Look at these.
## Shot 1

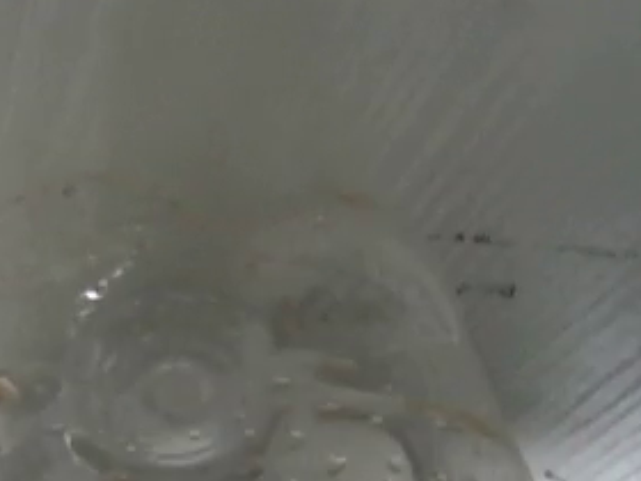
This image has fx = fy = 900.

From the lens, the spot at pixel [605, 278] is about 11.9 centimeters away.
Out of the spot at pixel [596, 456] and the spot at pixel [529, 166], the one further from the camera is the spot at pixel [596, 456].
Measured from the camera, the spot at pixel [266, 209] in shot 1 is 10.7 centimeters away.
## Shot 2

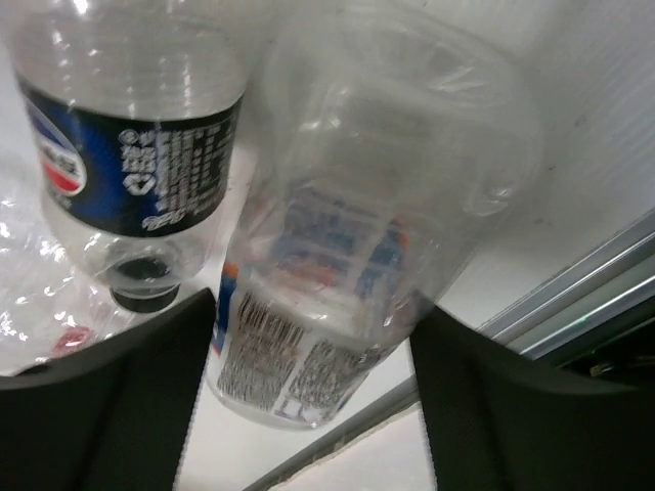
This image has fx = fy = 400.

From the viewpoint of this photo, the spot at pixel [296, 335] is 12.0 centimeters away.
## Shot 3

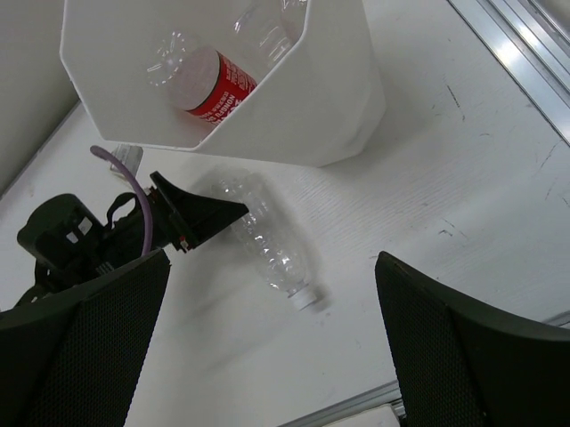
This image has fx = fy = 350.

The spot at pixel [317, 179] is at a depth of 47.5 centimeters.
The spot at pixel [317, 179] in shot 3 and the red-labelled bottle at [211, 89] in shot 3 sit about 21.0 centimeters from each other.
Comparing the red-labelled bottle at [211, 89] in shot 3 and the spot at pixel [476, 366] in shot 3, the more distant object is the red-labelled bottle at [211, 89] in shot 3.
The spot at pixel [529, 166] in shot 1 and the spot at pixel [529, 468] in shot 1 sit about 7.1 centimeters from each other.
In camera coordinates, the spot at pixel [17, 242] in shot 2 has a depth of 22.5 centimeters.
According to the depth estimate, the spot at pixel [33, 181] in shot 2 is 19.0 centimeters from the camera.
